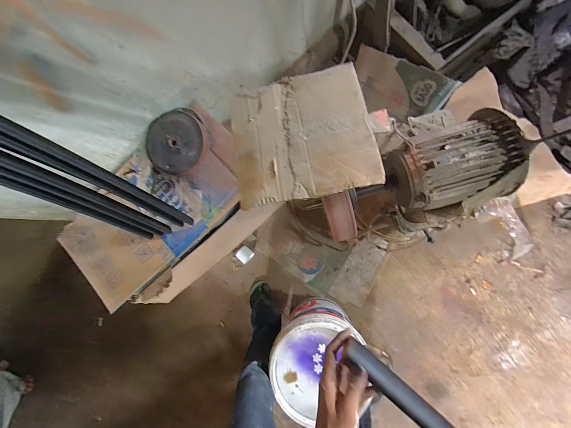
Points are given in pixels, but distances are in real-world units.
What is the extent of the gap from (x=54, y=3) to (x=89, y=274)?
2.353ft

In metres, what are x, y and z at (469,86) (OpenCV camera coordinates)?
(0.661, -0.458, 0.903)

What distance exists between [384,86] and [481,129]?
32.49 inches

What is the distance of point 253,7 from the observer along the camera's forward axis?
0.744 m

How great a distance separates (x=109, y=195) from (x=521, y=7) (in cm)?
157.7

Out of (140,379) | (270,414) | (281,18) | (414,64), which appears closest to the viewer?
(270,414)

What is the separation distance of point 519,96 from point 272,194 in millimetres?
1173

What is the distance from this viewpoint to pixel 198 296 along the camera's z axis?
112.0 cm

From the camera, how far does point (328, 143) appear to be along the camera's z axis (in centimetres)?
37.7

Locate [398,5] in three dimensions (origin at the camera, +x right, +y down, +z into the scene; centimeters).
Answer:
(43.4, -80.0, 96.6)

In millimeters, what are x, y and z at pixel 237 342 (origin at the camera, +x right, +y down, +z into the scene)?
(-221, 591, 1154)

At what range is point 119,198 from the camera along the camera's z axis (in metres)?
0.703

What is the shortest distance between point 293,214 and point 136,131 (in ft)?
2.189

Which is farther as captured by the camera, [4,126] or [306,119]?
[4,126]

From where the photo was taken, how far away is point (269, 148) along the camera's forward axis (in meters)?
0.397

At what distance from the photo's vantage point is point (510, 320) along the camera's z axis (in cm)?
102.1

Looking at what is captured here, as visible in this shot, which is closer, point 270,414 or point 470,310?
point 270,414

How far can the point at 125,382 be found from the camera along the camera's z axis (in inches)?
49.55

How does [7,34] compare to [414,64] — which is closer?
[7,34]

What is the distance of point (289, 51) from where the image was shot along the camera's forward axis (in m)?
0.997

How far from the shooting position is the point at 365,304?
1081 millimetres

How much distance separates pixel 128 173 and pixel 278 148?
2.358 ft

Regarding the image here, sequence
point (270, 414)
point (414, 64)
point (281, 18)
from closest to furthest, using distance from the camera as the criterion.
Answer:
1. point (270, 414)
2. point (281, 18)
3. point (414, 64)
